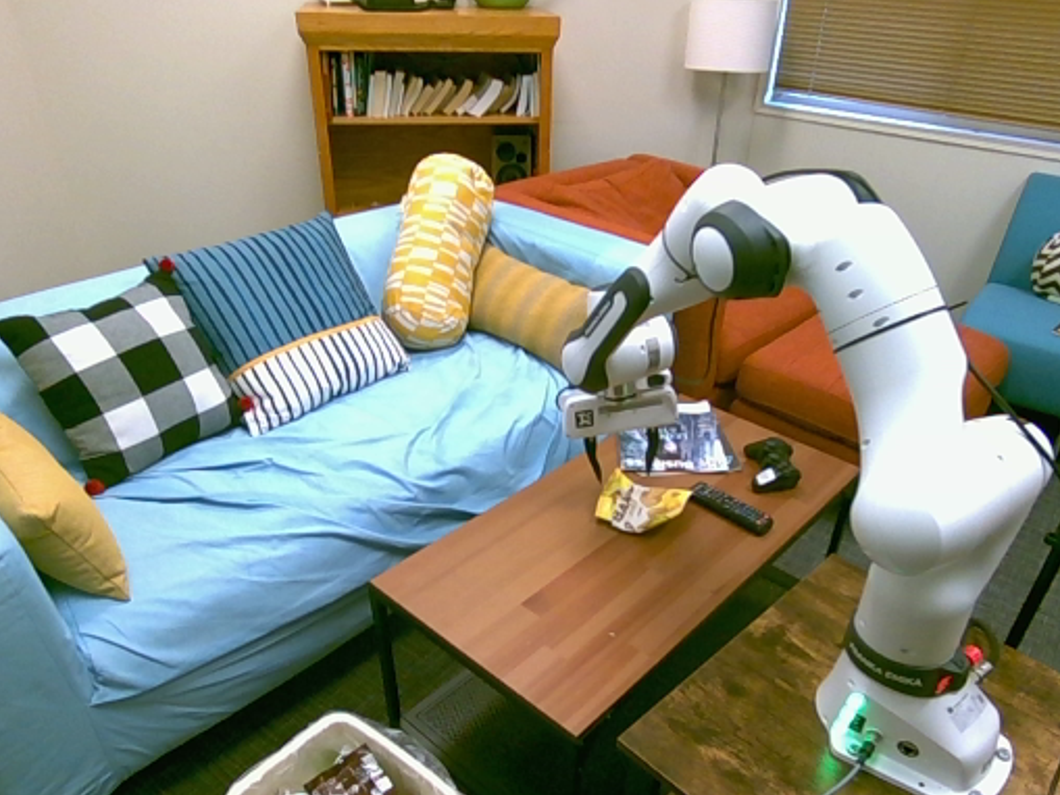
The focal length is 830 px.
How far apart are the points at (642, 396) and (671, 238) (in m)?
0.386
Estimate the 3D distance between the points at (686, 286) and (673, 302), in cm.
3.1
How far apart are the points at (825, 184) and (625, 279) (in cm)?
28.7
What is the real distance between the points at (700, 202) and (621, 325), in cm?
20.3
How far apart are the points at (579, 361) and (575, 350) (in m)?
0.017
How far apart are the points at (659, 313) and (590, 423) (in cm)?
34.8
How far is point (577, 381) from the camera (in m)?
1.220
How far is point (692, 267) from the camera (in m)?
1.008
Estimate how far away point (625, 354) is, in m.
1.208
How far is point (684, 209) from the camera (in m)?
0.988
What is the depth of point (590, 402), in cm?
137.7
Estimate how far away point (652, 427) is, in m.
1.419
